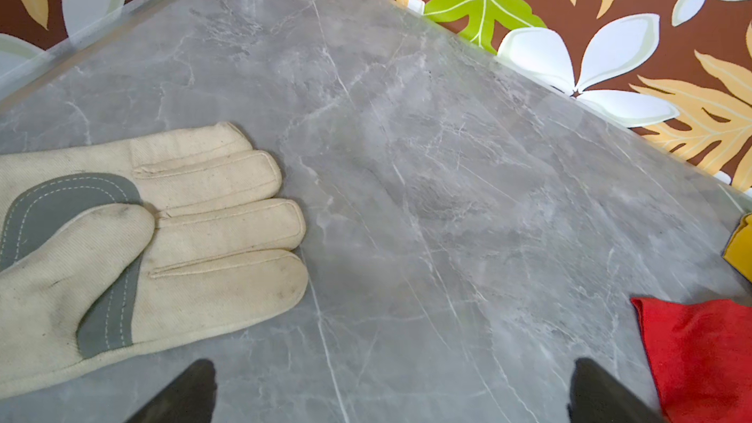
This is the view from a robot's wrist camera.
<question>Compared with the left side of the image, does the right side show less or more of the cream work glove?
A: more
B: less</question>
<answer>B: less</answer>
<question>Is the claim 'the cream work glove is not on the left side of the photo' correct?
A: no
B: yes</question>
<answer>A: no</answer>
